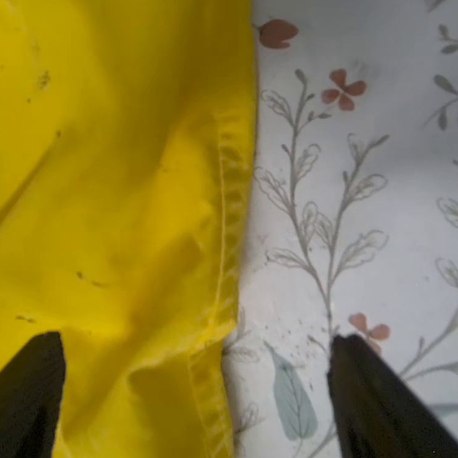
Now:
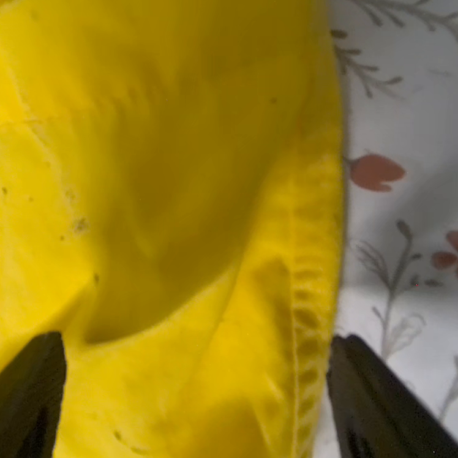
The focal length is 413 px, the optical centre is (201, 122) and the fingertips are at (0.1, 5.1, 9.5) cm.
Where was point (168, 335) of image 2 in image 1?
[120, 168]
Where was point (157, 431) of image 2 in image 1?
[112, 265]
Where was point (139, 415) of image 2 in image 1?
[98, 250]
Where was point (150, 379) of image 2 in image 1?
[106, 212]
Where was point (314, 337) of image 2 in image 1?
[237, 167]
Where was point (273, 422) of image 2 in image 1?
[205, 232]
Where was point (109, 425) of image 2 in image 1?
[73, 267]
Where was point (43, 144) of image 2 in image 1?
[12, 5]
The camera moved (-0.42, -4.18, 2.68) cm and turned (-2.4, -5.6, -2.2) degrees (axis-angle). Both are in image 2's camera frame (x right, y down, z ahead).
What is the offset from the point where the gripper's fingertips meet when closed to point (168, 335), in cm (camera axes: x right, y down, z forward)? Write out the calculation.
Same point in image 1: (120, 168)
Lens distortion: small
Corrected for the turn = (120, 168) rotated by (2.4, 5.6, 2.2) degrees = (160, 148)
Disparity in y = 148 − 335 = -187 px
Pixels from centre = 148 − 122 = 26 px
Depth = (focal length × move down − pixels from centre × move ahead) / disparity = (413 × (-4.18) − 26 × 2.68) / (-187) = (-1726.34 − 69.68) / (-187) = -1796.02 / (-187) = 9.6 cm
Right of the camera ≈ -0.8 cm
Down from the camera ≈ 4.6 cm
From the fingertips = (right, down, depth) − fingertips = (-0.8, 4.6, 9.6) − (0.1, 5.1, 9.5) = (-0.9, -0.5, 0.1) cm
Between the fingers? yes
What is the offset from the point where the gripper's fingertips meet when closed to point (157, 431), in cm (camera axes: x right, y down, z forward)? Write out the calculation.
Same point in image 1: (112, 265)
Lens distortion: small
Corrected for the turn = (112, 265) rotated by (2.4, 5.6, 2.2) degrees = (149, 241)
Disparity in y = 241 − 431 = -190 px
Pixels from centre = 241 − 122 = 119 px
Depth = (focal length × move down − pixels from centre × move ahead) / disparity = (413 × (-4.18) − 119 × 2.68) / (-190) = (-1726.34 − 318.92) / (-190) = -2045.26 / (-190) = 10.8 cm
Right of the camera ≈ -1.1 cm
Down from the camera ≈ 7.6 cm
From the fingertips = (right, down, depth) − fingertips = (-1.1, 7.6, 10.8) − (0.1, 5.1, 9.5) = (-1.2, 2.5, 1.3) cm
Between the fingers? no
